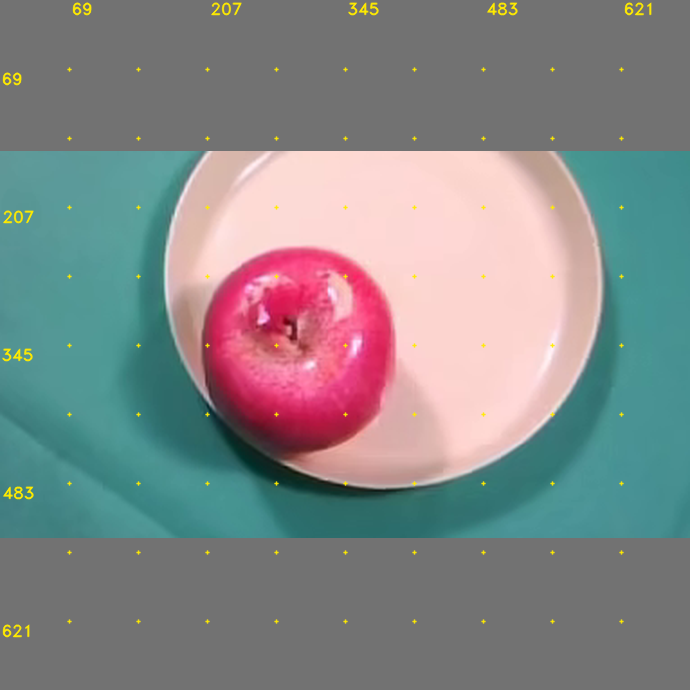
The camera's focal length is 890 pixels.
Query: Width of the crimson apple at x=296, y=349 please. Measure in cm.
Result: around 6.9 cm
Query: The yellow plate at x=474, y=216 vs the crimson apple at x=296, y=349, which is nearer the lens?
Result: the crimson apple
